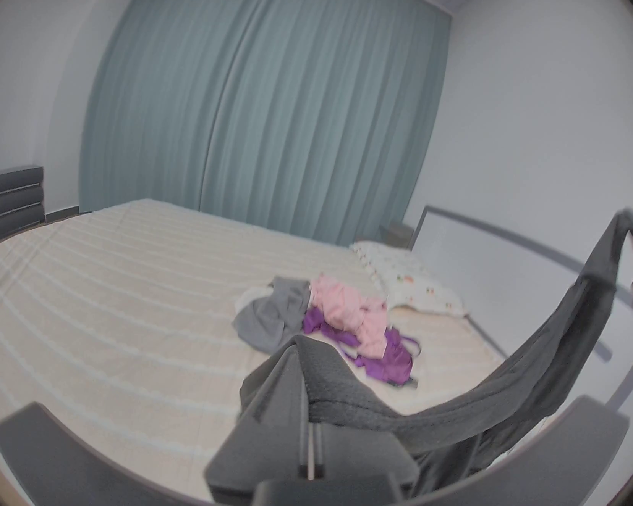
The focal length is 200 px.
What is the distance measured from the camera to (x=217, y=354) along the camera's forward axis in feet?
1.153

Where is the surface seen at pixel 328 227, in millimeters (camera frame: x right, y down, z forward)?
(101, -210, 1625)

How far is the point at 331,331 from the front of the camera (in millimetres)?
505

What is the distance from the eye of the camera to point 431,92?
1.247 m

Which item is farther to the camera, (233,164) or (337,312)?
(233,164)

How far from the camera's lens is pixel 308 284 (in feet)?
1.843

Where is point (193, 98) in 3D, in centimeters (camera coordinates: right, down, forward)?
(-96.7, -121.8, 113.2)

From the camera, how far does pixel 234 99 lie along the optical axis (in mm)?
1199

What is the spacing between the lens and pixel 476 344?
0.621 meters

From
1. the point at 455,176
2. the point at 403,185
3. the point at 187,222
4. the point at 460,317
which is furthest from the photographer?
the point at 403,185

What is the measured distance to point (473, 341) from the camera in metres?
0.630

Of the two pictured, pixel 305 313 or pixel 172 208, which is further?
pixel 172 208

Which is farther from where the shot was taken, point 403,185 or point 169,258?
point 403,185

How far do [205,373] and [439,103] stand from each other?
2.174 m

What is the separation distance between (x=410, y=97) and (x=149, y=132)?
87.49 inches

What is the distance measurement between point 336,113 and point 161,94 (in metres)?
1.486

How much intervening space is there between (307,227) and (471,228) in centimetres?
114.7

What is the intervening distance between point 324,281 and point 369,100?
4.957 ft

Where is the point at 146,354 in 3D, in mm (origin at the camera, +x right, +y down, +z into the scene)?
(-322, 198, 278)

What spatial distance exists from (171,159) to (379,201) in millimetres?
1789

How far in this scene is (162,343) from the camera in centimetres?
31.7

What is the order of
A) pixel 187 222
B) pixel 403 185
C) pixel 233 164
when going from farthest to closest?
1. pixel 403 185
2. pixel 233 164
3. pixel 187 222

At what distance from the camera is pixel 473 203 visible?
35.84 inches
